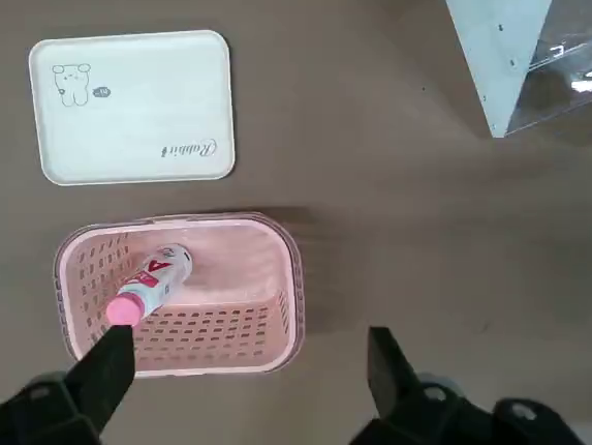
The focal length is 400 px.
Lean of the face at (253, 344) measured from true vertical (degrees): 5 degrees
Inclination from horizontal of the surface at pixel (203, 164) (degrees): 1 degree
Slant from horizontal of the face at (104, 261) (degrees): 85 degrees
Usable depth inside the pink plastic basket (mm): 170 millimetres
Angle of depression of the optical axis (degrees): 79 degrees
